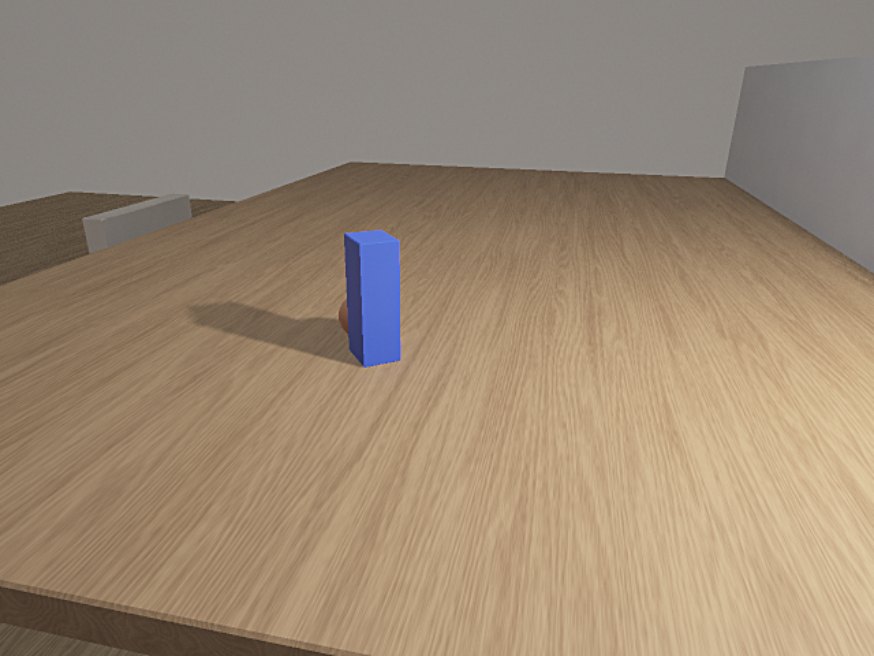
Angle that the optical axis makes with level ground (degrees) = 22
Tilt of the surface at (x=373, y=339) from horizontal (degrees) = 90
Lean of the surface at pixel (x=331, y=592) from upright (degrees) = 90
